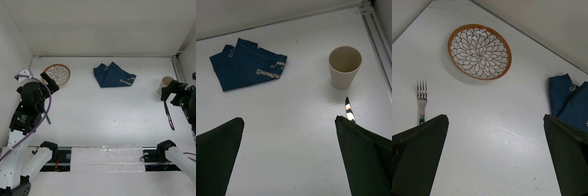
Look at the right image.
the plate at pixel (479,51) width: 20.3 centimeters
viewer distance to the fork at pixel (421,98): 42.0 centimeters
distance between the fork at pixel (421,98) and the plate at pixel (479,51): 23.5 centimeters
